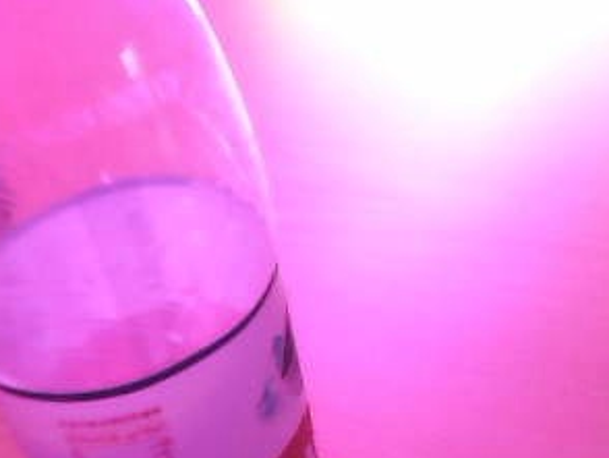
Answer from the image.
**is the bottle at (143, 401) closer than 0.073 m to the camera
Answer "null" if you can't see it.**
No.

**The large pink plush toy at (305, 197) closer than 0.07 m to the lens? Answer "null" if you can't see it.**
null

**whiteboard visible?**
No.

